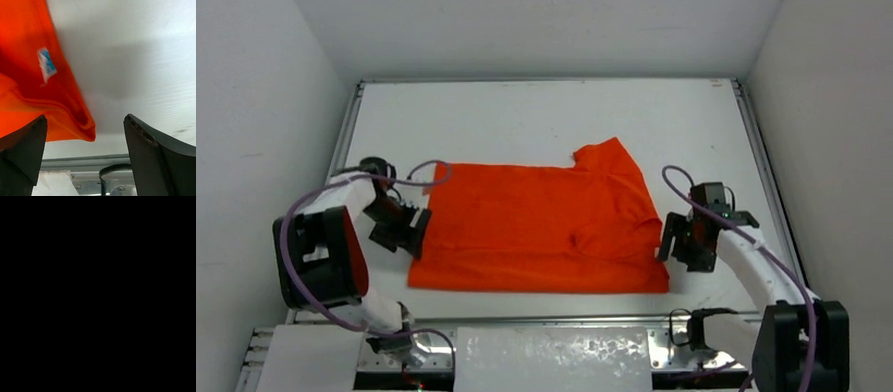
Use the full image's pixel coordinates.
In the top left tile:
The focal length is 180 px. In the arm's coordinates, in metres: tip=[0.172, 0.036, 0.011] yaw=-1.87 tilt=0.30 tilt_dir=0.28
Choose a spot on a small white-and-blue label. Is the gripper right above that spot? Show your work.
Small white-and-blue label: pixel (46, 63)
Where the gripper would land: (89, 98)
Offset right in the image: about -0.034 m
Offset up in the image: about 0.039 m
Image right, in the arm's axes = (cos(yaw), sin(yaw)) = (cos(-1.87), sin(-1.87)) = (-0.295, -0.956)
Image up, in the arm's axes = (-sin(yaw), cos(yaw)) = (0.956, -0.295)
Move = offset right * image right + offset up * image up = -0.034 * (-0.295, -0.956) + 0.039 * (0.956, -0.295) = (0.047, 0.021) m
New position = tip + move = (0.172, 0.036) + (0.047, 0.021) = (0.219, 0.057) m
Length of the move = sqrt(0.047^2 + 0.021^2) = 0.051 m
Lined up (within 0.02 m)? 0.051 >= 0.02, so no
